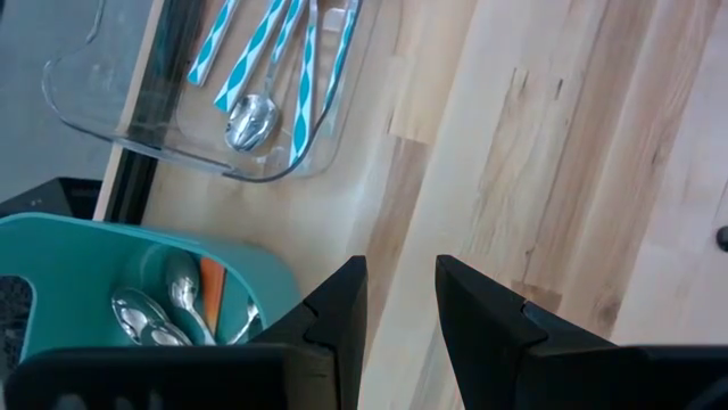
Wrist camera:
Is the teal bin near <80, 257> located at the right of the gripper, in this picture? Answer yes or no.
no
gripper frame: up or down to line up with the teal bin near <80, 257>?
Go down.
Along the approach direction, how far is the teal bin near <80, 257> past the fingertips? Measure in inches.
About 5.5 inches along the axis.
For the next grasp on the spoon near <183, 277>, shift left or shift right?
Looks like left.
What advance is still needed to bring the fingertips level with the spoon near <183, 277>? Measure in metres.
About 0.172 metres, forward only.
